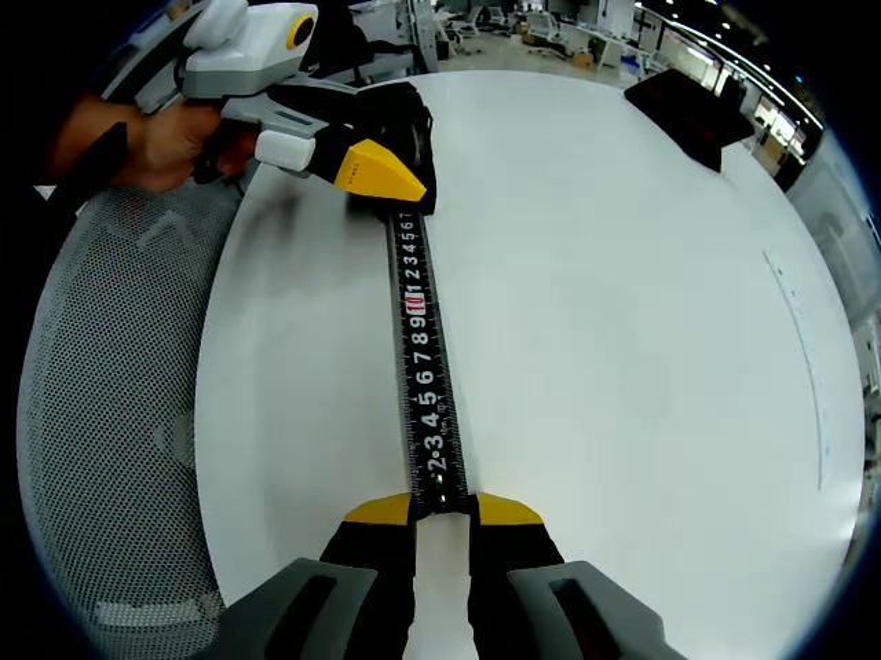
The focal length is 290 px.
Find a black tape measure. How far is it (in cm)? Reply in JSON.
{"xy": [438, 484], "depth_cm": 10.6}
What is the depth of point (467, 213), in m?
0.185
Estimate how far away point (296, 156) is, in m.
0.118
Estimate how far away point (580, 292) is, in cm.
15.9
